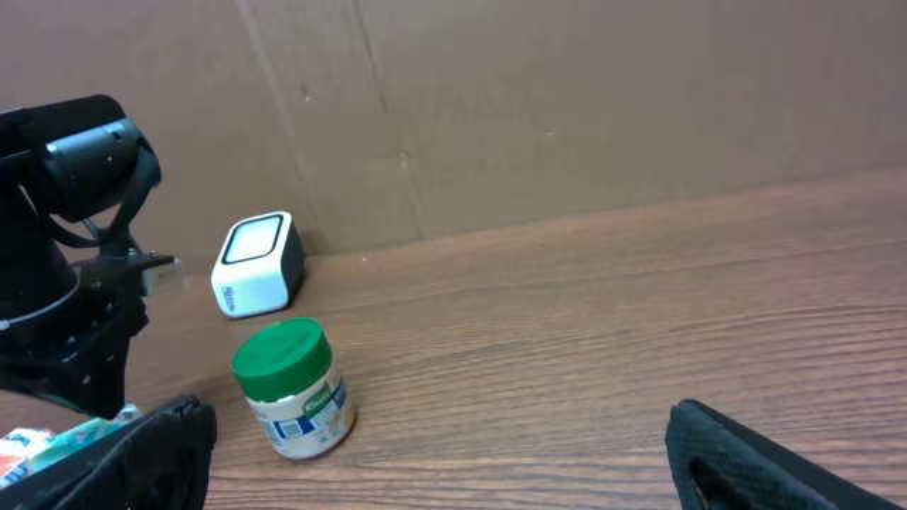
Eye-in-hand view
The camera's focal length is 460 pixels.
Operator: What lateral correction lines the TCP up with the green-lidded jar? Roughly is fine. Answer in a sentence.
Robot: In the left-right direction, the green-lidded jar is displaced from the claw by 11 cm left.
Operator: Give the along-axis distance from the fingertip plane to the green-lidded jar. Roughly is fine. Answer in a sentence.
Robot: To be level with the green-lidded jar, the gripper must still advance 17 cm.
